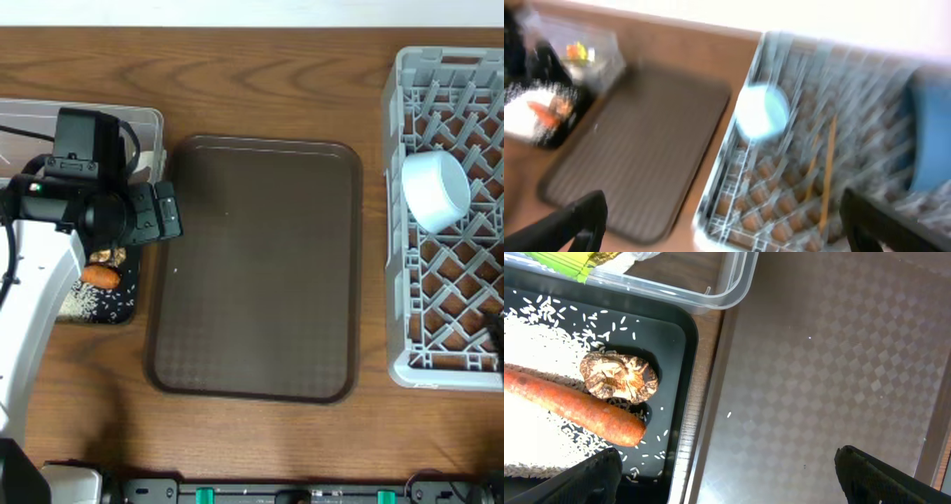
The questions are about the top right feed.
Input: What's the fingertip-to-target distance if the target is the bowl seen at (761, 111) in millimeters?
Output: 347 millimetres.
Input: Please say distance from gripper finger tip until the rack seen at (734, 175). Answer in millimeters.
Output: 387 millimetres.
